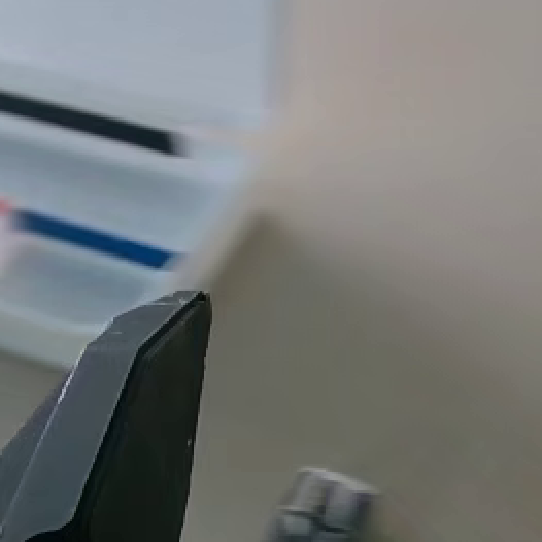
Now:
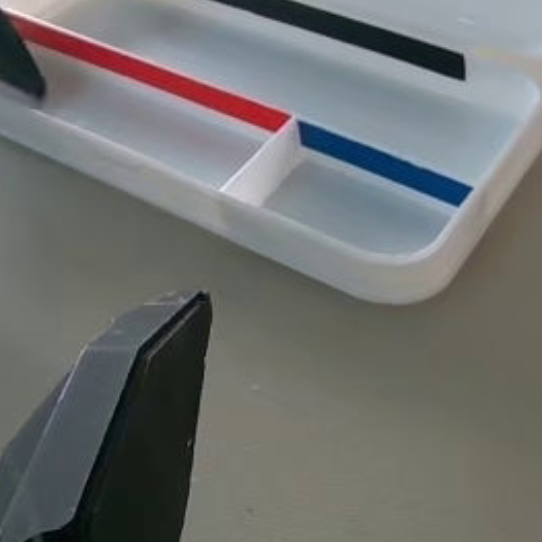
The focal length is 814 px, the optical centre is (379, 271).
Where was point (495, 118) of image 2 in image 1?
[204, 189]
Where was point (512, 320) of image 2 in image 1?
[218, 373]
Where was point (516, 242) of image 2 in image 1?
[224, 301]
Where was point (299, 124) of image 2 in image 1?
[12, 209]
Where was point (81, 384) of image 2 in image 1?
on the gripper
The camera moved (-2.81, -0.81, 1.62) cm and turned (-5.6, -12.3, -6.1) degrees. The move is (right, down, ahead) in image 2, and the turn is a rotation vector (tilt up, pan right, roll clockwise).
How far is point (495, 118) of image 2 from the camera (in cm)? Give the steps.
Match in image 1: (204, 189)
Lens distortion: small
Without the rotation = (204, 189) rotated by (5.6, 12.3, 6.1) degrees = (394, 101)
Disparity in x = 394 - 495 = -101 px
Pixels from centre = 394 - 379 = 15 px
Depth = (focal length · move right - pixels from centre · move ahead) / disparity = (814 · (-2.81) - 15 · 1.62) / (-101) = (-2287.34 - 24.3) / (-101) = -2311.64 / (-101) = 22.9 cm
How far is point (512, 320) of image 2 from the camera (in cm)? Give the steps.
Match in image 1: (218, 373)
Lens distortion: small
Without the rotation = (218, 373) rotated by (5.6, 12.3, 6.1) degrees = (390, 284)
Disparity in x = 390 - 512 = -122 px
Pixels from centre = 390 - 379 = 11 px
Depth = (focal length · move right - pixels from centre · move ahead) / disparity = (814 · (-2.81) - 11 · 1.62) / (-122) = (-2287.34 - 17.82) / (-122) = -2305.16 / (-122) = 18.9 cm
